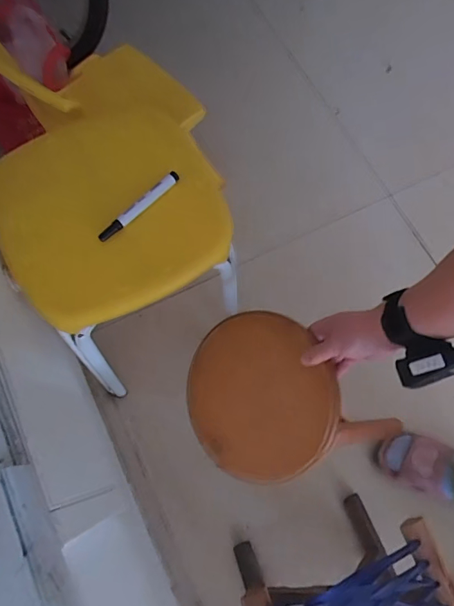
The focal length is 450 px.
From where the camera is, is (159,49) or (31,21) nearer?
(31,21)

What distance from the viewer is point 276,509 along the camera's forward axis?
0.924m

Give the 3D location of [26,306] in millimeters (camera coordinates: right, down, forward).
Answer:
(-254, 4, 571)

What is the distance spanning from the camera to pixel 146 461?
2.970 ft

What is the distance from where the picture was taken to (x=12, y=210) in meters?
0.540

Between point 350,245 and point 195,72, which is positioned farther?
point 195,72

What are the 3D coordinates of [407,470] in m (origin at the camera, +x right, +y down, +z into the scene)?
(0.351, 0.326, 0.877)

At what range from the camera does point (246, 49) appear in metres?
1.438

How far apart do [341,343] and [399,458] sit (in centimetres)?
47.4

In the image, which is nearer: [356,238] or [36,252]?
[36,252]

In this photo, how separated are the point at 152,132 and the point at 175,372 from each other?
0.509 metres

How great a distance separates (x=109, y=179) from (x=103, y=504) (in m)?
0.403

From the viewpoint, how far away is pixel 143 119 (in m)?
0.610

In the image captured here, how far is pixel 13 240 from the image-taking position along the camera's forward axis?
537 millimetres

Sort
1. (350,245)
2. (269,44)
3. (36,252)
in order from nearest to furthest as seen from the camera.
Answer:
1. (36,252)
2. (350,245)
3. (269,44)

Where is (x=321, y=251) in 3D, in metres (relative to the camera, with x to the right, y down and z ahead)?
(0.222, -0.121, 1.051)

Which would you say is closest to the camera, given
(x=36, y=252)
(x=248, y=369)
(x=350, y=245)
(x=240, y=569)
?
(x=36, y=252)

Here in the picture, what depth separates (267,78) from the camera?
156.9 centimetres

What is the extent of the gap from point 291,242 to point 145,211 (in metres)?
0.561

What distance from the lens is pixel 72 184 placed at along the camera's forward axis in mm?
565

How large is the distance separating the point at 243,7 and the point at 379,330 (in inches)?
46.13

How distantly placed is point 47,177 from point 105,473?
1.291 feet

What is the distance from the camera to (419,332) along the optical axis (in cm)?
46.0
